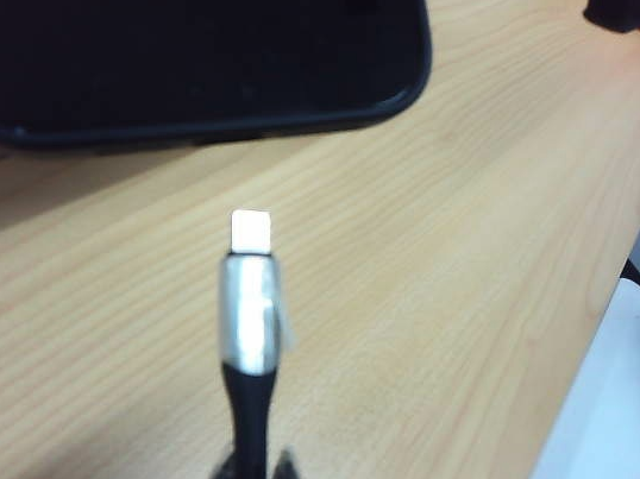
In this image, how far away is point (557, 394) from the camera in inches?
9.92

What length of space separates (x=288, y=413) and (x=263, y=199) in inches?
3.17

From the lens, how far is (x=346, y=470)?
172 mm

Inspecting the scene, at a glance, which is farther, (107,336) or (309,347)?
(309,347)

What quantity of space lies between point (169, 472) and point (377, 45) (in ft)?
0.386

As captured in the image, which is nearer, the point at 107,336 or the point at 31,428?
the point at 31,428

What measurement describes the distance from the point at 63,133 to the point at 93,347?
0.088 meters

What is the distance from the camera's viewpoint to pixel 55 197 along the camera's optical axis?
160 millimetres

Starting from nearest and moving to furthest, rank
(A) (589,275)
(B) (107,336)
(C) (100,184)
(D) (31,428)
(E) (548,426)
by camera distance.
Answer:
1. (D) (31,428)
2. (B) (107,336)
3. (C) (100,184)
4. (E) (548,426)
5. (A) (589,275)

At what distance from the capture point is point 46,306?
0.474ft

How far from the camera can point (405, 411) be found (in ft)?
0.644

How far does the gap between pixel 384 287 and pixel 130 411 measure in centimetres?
11.3

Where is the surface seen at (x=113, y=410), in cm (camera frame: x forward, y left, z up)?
(14.1, 5.5, -4.5)

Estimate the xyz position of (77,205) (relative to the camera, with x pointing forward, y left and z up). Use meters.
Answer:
(0.163, 0.073, 0.010)

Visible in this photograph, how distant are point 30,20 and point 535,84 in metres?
0.403

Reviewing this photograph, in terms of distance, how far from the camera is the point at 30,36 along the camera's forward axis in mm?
72

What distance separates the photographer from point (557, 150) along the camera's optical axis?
379mm

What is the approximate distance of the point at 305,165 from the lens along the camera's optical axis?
229mm

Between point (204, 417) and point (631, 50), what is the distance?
65.5cm

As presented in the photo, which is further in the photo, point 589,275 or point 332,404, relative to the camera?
point 589,275

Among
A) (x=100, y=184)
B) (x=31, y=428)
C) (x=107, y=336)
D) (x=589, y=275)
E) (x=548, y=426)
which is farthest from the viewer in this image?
(x=589, y=275)

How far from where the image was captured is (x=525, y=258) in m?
0.291

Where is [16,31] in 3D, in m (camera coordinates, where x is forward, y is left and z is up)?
(0.071, 0.040, 0.027)
